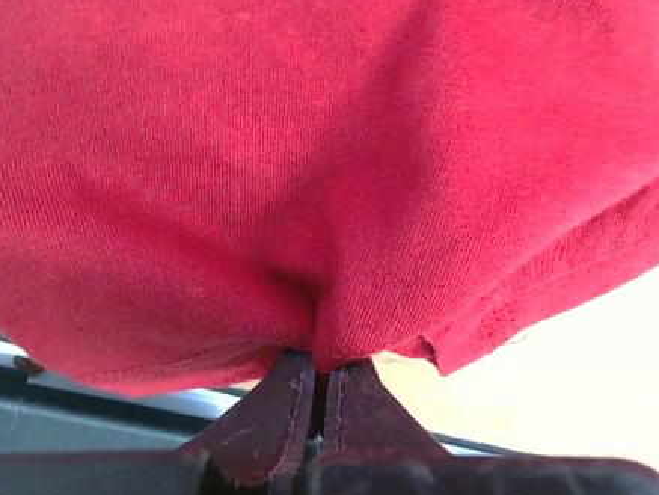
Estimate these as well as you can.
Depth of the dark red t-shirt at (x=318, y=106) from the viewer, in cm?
11.5
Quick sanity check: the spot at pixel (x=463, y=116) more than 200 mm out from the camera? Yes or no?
No.
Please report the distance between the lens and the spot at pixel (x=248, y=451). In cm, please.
7.6
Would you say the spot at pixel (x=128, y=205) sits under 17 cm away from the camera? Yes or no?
Yes.
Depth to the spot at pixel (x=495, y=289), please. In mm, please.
135
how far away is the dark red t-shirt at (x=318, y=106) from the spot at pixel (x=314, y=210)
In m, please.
0.020
